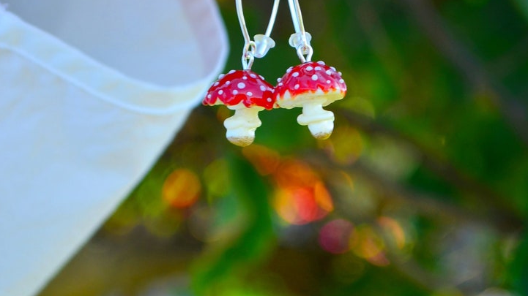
Judging by the image, how wide do you think the mushroom charm located at (x=311, y=94) is?

1.3 centimeters.

What depth would a depth sensor at the camera report for the mushroom charm located at (x=311, y=94)?

24.2 centimeters.

